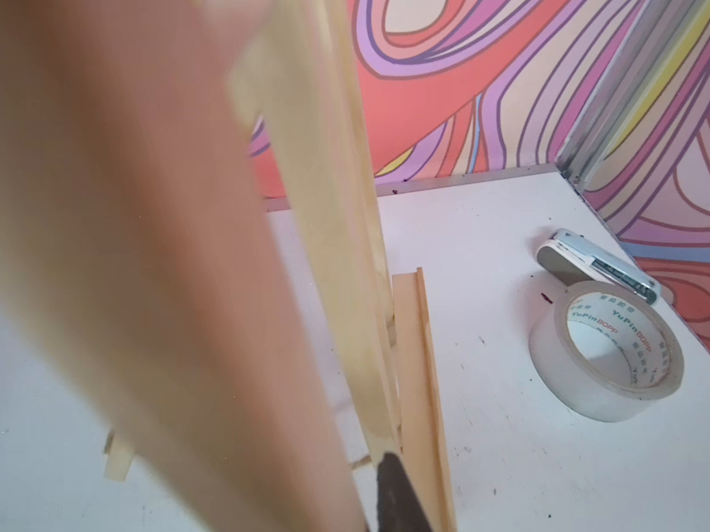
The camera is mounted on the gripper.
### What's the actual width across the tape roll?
109 millimeters

